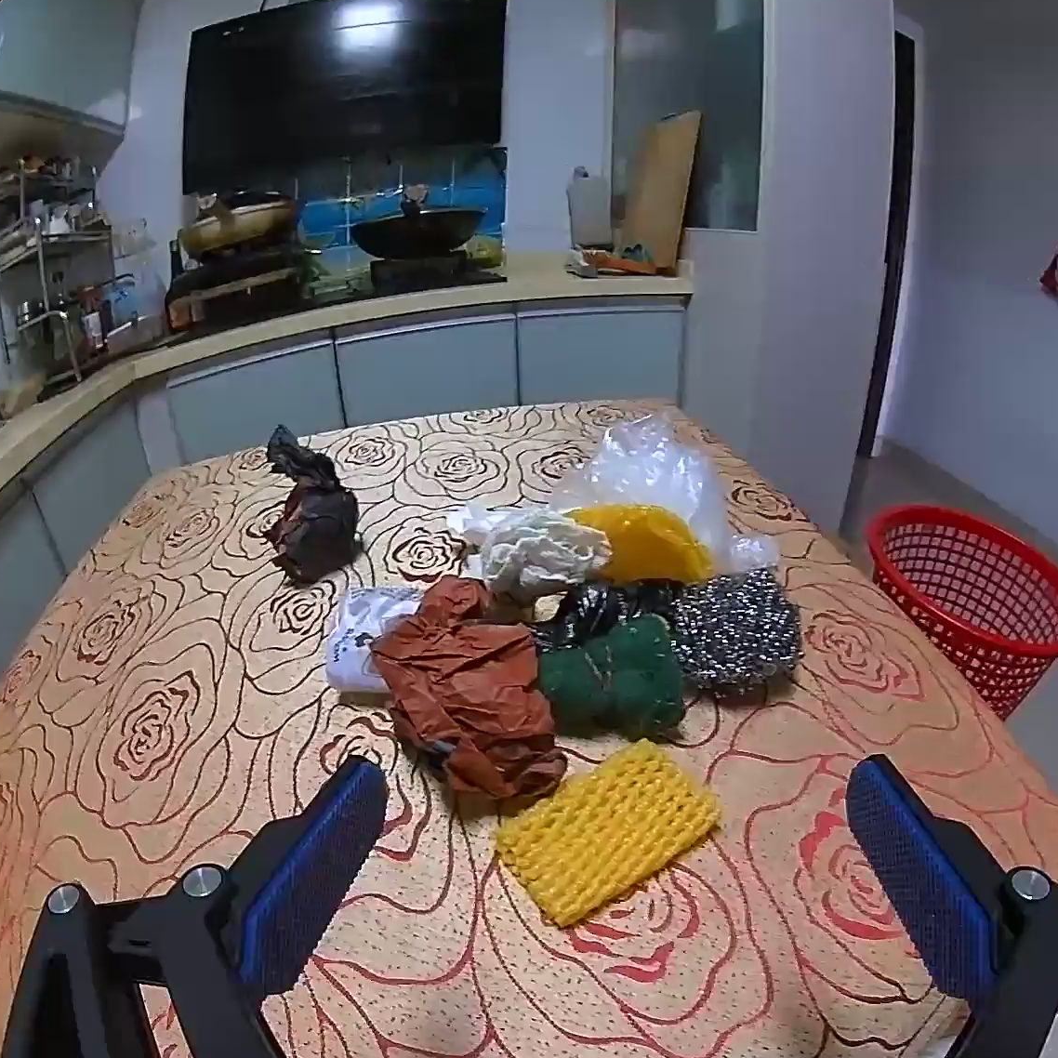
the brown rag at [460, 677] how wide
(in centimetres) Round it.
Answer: I'd estimate 6 centimetres.
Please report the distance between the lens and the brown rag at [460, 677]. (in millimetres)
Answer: The camera is 213 millimetres from the brown rag at [460, 677].
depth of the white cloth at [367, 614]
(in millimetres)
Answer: Roughly 263 millimetres.
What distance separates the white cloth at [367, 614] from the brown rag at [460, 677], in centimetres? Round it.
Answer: Around 8 centimetres.
